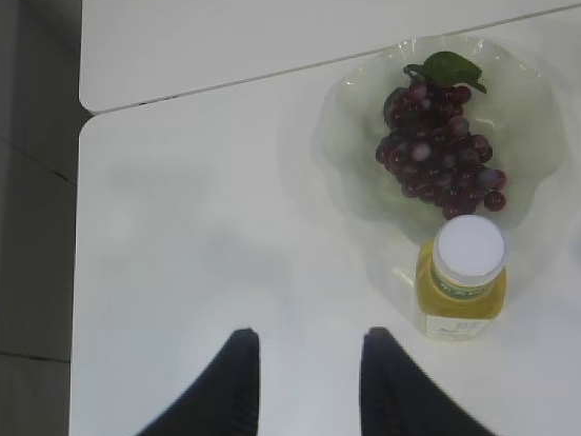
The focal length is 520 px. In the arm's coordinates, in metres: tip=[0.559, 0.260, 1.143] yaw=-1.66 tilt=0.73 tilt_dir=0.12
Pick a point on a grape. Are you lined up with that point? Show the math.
Grape: pixel (494, 202)
Spot straight below the gripper: (381, 404)
Offset right in the picture ≈ 0.110 m
Offset up in the picture ≈ 0.171 m
Picture right, in the arm's axes = (cos(yaw), sin(yaw)) = (cos(-1.66), sin(-1.66)) = (-0.089, -0.996)
Picture up, in the arm's axes = (-sin(yaw), cos(yaw)) = (0.996, -0.089)
Move = offset right * picture right + offset up * picture up = 0.110 * (-0.089, -0.996) + 0.171 * (0.996, -0.089) = (0.161, -0.125) m
Goal = tip + move = (0.559, 0.260) + (0.161, -0.125) = (0.720, 0.135) m
Length of the move = sqrt(0.161^2 + (-0.125)^2) = 0.204 m
Lined up (within 0.02 m)? 0.204 >= 0.02, so no
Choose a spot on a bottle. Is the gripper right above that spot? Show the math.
Bottle: pixel (461, 276)
Spot straight below the gripper: (381, 404)
Offset right in the picture ≈ 0.057 m
Offset up in the picture ≈ 0.065 m
Picture right, in the arm's axes = (cos(yaw), sin(yaw)) = (cos(-1.66), sin(-1.66)) = (-0.089, -0.996)
Picture up, in the arm's axes = (-sin(yaw), cos(yaw)) = (0.996, -0.089)
Move = offset right * picture right + offset up * picture up = 0.057 * (-0.089, -0.996) + 0.065 * (0.996, -0.089) = (0.060, -0.063) m
Goal = tip + move = (0.559, 0.260) + (0.060, -0.063) = (0.619, 0.197) m
Length of the move = sqrt(0.060^2 + (-0.063)^2) = 0.087 m
Lined up (within 0.02 m)? 0.087 >= 0.02, so no
